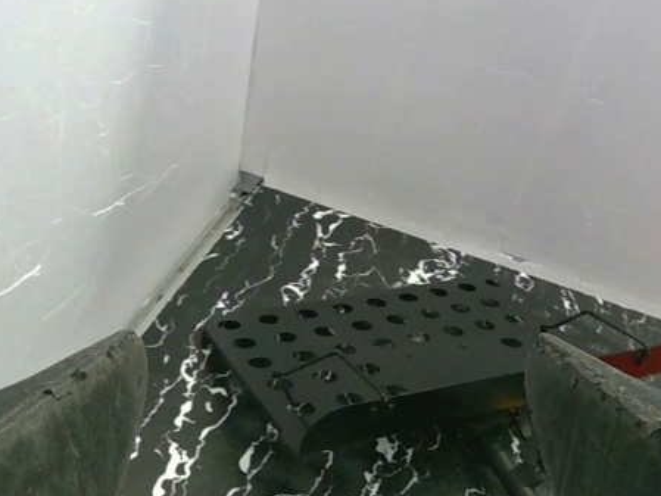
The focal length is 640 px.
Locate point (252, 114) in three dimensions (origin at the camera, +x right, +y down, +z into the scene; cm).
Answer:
(-10.5, -18.0, 87.0)

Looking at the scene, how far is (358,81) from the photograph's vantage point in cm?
80.9

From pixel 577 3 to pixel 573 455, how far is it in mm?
694

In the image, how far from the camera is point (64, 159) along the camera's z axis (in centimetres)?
46.7

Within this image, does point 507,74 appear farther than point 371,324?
Yes

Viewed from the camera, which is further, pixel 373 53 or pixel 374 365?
pixel 373 53

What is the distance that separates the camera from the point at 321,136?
857 mm

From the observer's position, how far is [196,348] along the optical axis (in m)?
0.624

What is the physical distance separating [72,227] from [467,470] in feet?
1.308

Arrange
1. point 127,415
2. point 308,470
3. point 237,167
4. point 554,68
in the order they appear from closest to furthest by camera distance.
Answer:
point 127,415
point 308,470
point 554,68
point 237,167

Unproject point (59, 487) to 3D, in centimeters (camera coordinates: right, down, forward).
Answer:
(-4.5, 4.0, 10.4)

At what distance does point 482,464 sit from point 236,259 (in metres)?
0.355

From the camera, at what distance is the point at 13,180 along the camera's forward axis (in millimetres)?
419

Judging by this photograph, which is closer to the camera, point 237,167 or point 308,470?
point 308,470

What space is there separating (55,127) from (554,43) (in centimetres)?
54.6

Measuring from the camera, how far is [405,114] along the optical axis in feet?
2.665

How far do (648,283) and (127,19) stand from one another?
27.67 inches

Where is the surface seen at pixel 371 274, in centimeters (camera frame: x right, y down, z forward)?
(5.1, 3.3, 77.5)

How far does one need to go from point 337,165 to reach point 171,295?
310mm

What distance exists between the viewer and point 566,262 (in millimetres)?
848

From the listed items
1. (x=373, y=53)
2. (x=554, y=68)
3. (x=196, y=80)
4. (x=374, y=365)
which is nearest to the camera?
(x=374, y=365)

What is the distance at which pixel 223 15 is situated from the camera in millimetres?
676

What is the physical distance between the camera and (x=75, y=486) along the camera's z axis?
11.0 cm
